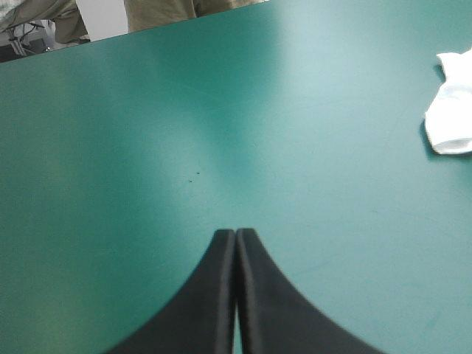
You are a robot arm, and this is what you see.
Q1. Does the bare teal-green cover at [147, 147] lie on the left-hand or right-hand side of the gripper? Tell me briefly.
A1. Left.

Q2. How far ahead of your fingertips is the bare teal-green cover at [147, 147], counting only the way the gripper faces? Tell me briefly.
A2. That'd be 0.305m.

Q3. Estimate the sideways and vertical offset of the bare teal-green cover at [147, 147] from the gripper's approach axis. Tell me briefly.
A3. It's 0.099m left and 0.068m down in the gripper's frame.

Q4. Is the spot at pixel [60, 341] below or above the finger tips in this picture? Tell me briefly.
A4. In the picture, the spot at pixel [60, 341] is below the finger tips.

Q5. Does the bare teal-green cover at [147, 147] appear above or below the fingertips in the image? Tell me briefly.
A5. The bare teal-green cover at [147, 147] appears above the fingertips in the image.

